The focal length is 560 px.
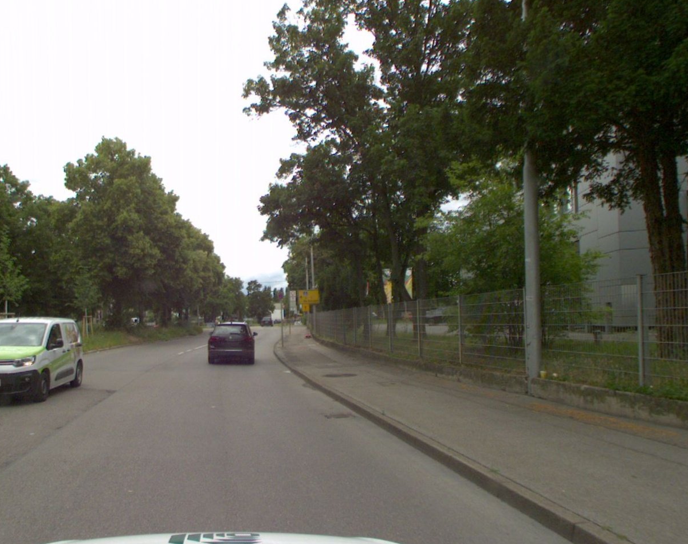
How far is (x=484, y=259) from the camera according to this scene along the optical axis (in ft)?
42.8

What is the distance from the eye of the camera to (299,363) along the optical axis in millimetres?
19558

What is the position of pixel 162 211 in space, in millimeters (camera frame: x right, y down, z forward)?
(-13815, -4653, 40704)

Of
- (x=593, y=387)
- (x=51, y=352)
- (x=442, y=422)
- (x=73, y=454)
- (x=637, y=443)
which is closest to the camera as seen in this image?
(x=73, y=454)

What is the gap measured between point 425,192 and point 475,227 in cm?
392

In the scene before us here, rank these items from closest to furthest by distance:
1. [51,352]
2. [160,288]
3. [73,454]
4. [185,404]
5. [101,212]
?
[73,454], [185,404], [51,352], [101,212], [160,288]

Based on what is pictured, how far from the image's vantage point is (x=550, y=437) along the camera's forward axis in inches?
270

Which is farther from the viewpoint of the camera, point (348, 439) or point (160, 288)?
point (160, 288)

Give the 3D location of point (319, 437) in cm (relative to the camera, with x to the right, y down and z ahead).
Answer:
(-36, 217, 738)

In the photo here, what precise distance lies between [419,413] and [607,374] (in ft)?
8.31

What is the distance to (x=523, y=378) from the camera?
10090 mm

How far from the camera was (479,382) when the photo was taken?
11610 millimetres

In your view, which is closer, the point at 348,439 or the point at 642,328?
the point at 348,439

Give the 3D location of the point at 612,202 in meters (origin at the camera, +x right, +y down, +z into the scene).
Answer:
(5.12, -1.31, 13.06)

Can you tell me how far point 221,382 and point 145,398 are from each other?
11.1ft

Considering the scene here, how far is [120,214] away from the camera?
122ft

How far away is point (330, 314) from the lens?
98.4ft

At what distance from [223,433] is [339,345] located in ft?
59.4

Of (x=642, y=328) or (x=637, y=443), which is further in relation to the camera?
(x=642, y=328)

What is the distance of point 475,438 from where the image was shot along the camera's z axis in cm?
682

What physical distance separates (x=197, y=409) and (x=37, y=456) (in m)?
4.11

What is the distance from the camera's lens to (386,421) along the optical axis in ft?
27.0

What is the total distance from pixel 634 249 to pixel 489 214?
15.1 metres
